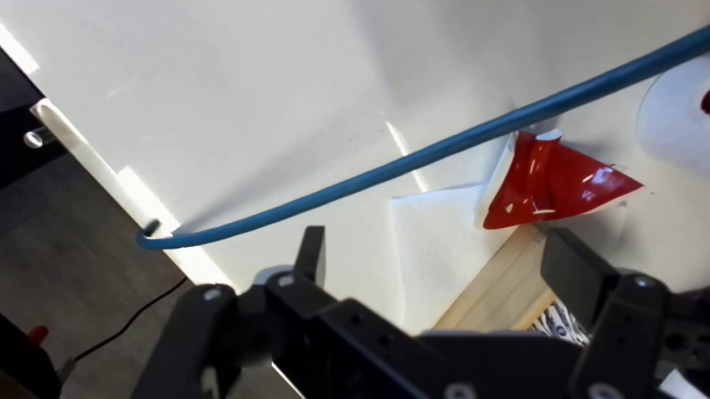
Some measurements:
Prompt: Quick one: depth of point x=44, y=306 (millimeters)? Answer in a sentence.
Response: Point x=44, y=306 is at a depth of 1294 millimeters.

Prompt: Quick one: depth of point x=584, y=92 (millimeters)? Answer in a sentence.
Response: Point x=584, y=92 is at a depth of 169 millimeters.

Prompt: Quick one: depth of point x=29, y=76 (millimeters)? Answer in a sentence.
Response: Point x=29, y=76 is at a depth of 223 millimeters.

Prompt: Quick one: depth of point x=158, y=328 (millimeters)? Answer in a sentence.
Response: Point x=158, y=328 is at a depth of 1391 millimeters.

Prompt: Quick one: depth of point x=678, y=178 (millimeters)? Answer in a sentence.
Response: Point x=678, y=178 is at a depth of 308 millimeters.

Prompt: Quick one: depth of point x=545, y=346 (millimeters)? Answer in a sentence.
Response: Point x=545, y=346 is at a depth of 92 millimeters.

